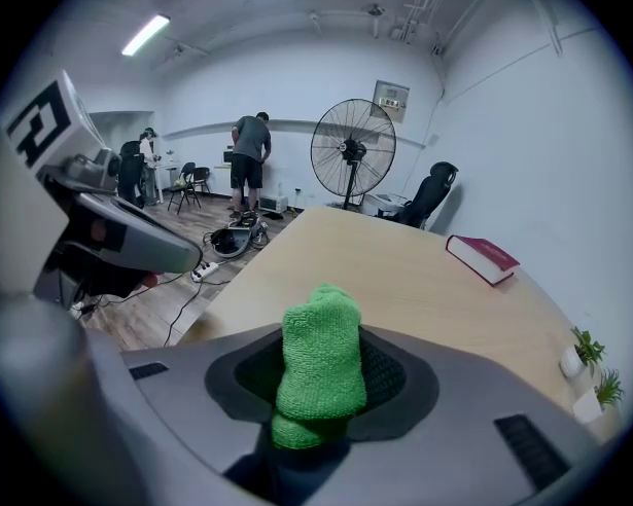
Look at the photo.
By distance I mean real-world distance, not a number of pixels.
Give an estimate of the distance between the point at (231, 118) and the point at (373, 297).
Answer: 3.29 m
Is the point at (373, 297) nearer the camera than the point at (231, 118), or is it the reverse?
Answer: the point at (373, 297)
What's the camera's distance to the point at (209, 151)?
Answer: 2.37 m
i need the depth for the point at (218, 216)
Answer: 2.13 m
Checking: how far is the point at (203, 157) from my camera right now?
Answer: 2.47 m
